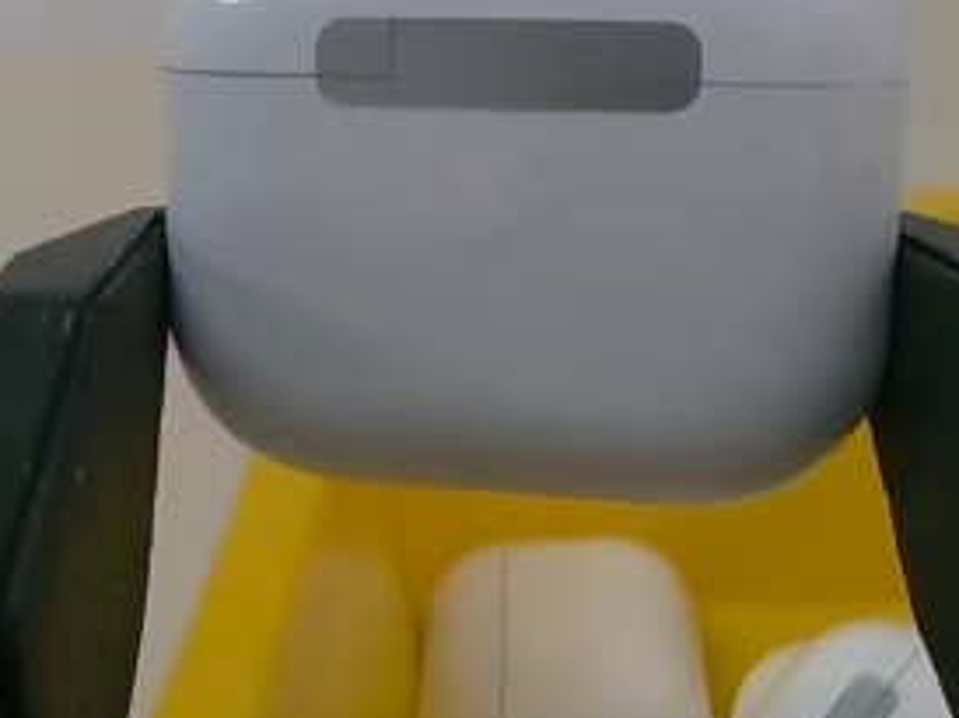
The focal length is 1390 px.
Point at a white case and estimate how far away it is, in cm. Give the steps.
Position in the image: (533, 173)
Endpoints: (166, 182), (904, 182)
Size in the image = 904 - 166 = 738 px
Real size ≈ 4.8 cm
Distance from the camera = focal length · real size / size in the image = 1390 · 4.8 / 738 = 9.0 cm
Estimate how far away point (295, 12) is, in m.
0.09
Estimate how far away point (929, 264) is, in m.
0.09
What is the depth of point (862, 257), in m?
0.09
